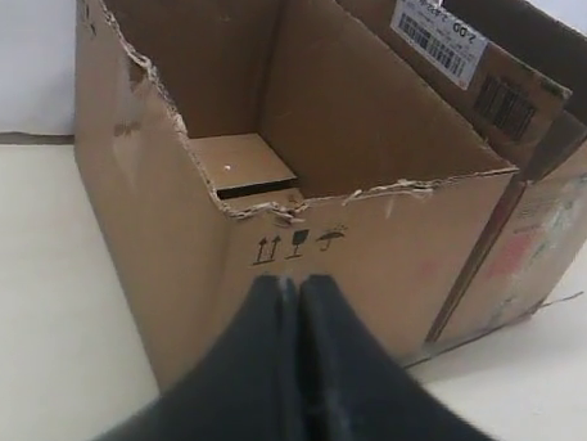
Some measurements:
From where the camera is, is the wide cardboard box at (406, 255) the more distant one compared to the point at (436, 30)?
No
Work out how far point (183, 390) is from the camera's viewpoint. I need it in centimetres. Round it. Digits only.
8
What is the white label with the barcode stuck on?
The cardboard box on the right
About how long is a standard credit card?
A standard credit card is about 8.6 centimetres long.
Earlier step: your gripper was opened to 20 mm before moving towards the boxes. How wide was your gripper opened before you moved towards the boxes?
20 mm
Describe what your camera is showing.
Two open-topped cardboard boxes with rough-cut edges stand side by side on a pale surface, with a blurry dark gripper in front of them.
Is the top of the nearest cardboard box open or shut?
The top of the nearest box is open.
